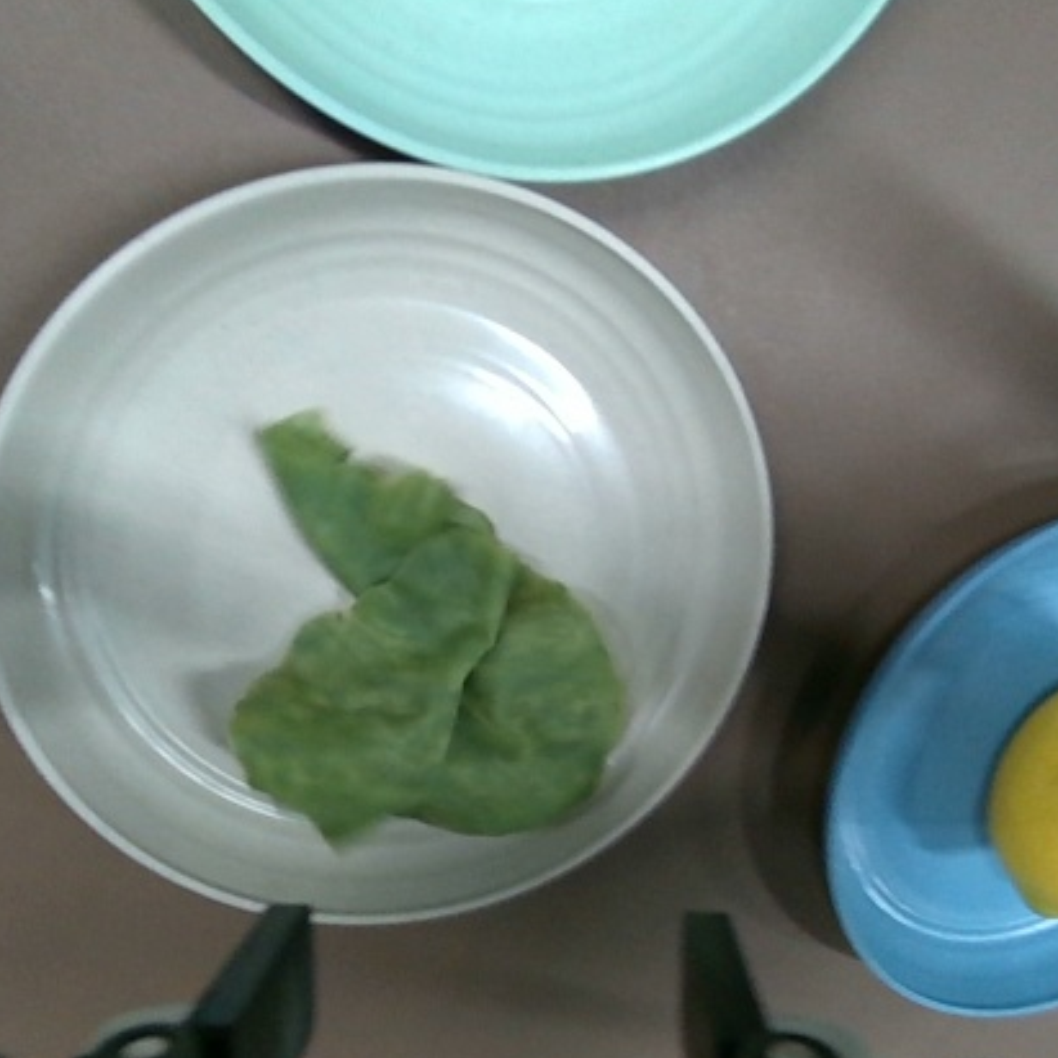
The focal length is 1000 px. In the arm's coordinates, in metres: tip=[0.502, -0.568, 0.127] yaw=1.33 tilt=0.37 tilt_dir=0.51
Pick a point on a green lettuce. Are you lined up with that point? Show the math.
Green lettuce: pixel (426, 680)
Where the gripper would land: (409, 705)
Offset right in the picture ≈ 0.005 m
Offset up in the picture ≈ 0.006 m
Picture right, in the arm's axes = (cos(yaw), sin(yaw)) = (cos(1.33), sin(1.33)) = (0.238, 0.971)
Picture up, in the arm's axes = (-sin(yaw), cos(yaw)) = (-0.971, 0.238)
Move = offset right × picture right + offset up × picture up = 0.005 × (0.238, 0.971) + 0.006 × (-0.971, 0.238) = (-0.005, 0.006) m
Goal = tip + move = (0.502, -0.568) + (-0.005, 0.006) = (0.497, -0.562) m
Distance to move = √((-0.005)² + 0.006²) = 0.008 m
Lined up (within 0.02 m)? 0.008 < 0.02, so yes
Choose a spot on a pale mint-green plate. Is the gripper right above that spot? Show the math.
Pale mint-green plate: pixel (539, 60)
Where the gripper would land: (409, 705)
Offset right in the picture ≈ 0.040 m
Offset up in the picture ≈ 0.154 m
Picture right, in the arm's axes = (cos(yaw), sin(yaw)) = (cos(1.33), sin(1.33)) = (0.238, 0.971)
Picture up, in the arm's axes = (-sin(yaw), cos(yaw)) = (-0.971, 0.238)
Move = offset right × picture right + offset up × picture up = 0.040 × (0.238, 0.971) + 0.154 × (-0.971, 0.238) = (-0.140, 0.075) m
Goal = tip + move = (0.502, -0.568) + (-0.140, 0.075) = (0.362, -0.493) m
Distance to move = √((-0.140)² + 0.075²) = 0.159 m
Lined up (within 0.02 m)? 0.159 ≥ 0.02, so no
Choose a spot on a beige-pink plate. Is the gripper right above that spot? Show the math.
Beige-pink plate: pixel (117, 474)
Where the gripper would land: (409, 705)
Offset right in the picture ≈ -0.064 m
Offset up in the picture ≈ 0.066 m
Picture right, in the arm's axes = (cos(yaw), sin(yaw)) = (cos(1.33), sin(1.33)) = (0.238, 0.971)
Picture up, in the arm's axes = (-sin(yaw), cos(yaw)) = (-0.971, 0.238)
Move = offset right × picture right + offset up × picture up = -0.064 × (0.238, 0.971) + 0.066 × (-0.971, 0.238) = (-0.079, -0.046) m
Goal = tip + move = (0.502, -0.568) + (-0.079, -0.046) = (0.423, -0.614) m
Distance to move = √((-0.079)² + (-0.046)²) = 0.091 m
Lined up (within 0.02 m)? 0.091 ≥ 0.02, so no
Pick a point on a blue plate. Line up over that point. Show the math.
Blue plate: pixel (964, 783)
Where the gripper would land: (409, 705)
Offset right in the picture ≈ 0.185 m
Offset up in the picture ≈ -0.061 m
Picture right, in the arm's axes = (cos(yaw), sin(yaw)) = (cos(1.33), sin(1.33)) = (0.238, 0.971)
Picture up, in the arm's axes = (-sin(yaw), cos(yaw)) = (-0.971, 0.238)
Move = offset right × picture right + offset up × picture up = 0.185 × (0.238, 0.971) + (-0.061) × (-0.971, 0.238) = (0.103, 0.165) m
Goal = tip + move = (0.502, -0.568) + (0.103, 0.165) = (0.605, -0.403) m
Distance to move = √(0.103² + 0.165²) = 0.195 m
Lined up before moving (within 0.02 m)? 0.195 ≥ 0.02, so no
